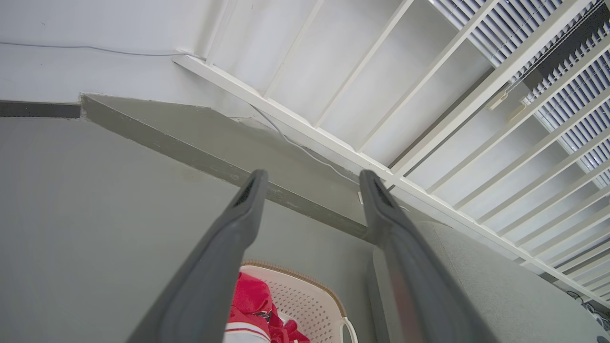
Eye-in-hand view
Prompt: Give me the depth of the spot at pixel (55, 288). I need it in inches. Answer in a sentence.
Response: The depth is 14.6 inches.

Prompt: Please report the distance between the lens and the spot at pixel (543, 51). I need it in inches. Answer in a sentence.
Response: Its depth is about 26.6 inches.

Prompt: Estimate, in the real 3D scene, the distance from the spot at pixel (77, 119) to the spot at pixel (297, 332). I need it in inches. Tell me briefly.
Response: Estimated: 31.3 inches.

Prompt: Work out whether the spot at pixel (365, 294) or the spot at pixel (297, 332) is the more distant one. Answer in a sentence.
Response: The spot at pixel (365, 294) is the farther one.

